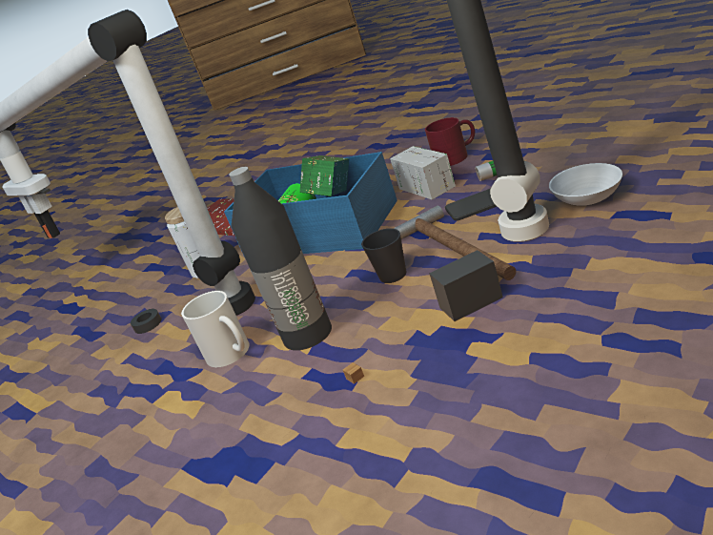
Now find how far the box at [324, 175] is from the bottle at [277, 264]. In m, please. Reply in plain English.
That's roughly 0.37 m.
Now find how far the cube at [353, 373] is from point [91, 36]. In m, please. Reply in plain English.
That's roughly 0.66 m.
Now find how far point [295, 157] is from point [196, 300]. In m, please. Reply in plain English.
That's roughly 0.91 m.
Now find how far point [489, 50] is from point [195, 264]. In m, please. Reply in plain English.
That's roughly 0.64 m.
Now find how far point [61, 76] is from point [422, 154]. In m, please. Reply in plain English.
That's roughly 0.73 m.
